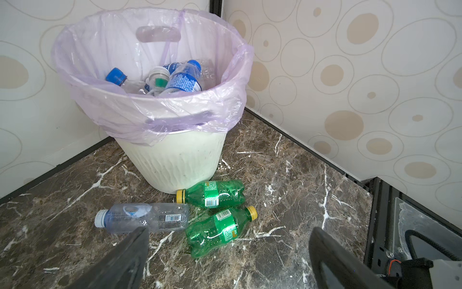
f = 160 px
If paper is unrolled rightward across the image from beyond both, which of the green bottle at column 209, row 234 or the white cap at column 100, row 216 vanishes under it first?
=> The white cap.
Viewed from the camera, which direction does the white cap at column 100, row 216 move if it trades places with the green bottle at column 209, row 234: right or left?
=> Right.
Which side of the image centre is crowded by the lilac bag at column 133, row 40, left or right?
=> Left.
